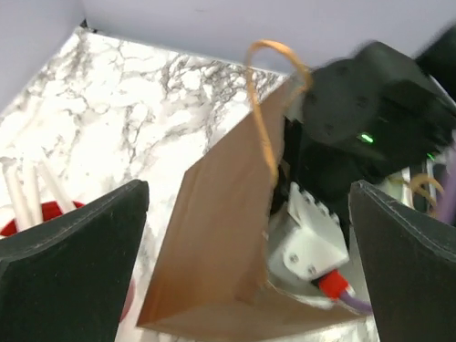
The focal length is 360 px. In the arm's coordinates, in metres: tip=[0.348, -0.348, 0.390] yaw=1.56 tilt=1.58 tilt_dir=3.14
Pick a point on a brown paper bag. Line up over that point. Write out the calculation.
Brown paper bag: at (211, 295)
Where the gripper would land: (233, 284)
Gap right in the picture ≈ -0.015 m
Gap up in the picture ≈ 0.003 m
Picture right, in the arm's axes = (cos(yaw), sin(yaw)) = (cos(1.56), sin(1.56)) = (0.011, 1.000)
Picture up, in the arm's axes = (-sin(yaw), cos(yaw)) = (-1.000, 0.011)
Move = gap right · picture right + gap up · picture up = -0.015 · (0.011, 1.000) + 0.003 · (-1.000, 0.011) = (-0.003, -0.015) m
New position = tip + move = (0.348, -0.348) + (-0.003, -0.015) = (0.345, -0.363) m
Distance to move = √((-0.003)² + (-0.015)²) = 0.015 m
Lined up already (within 0.02 m)? 0.015 < 0.02, so yes
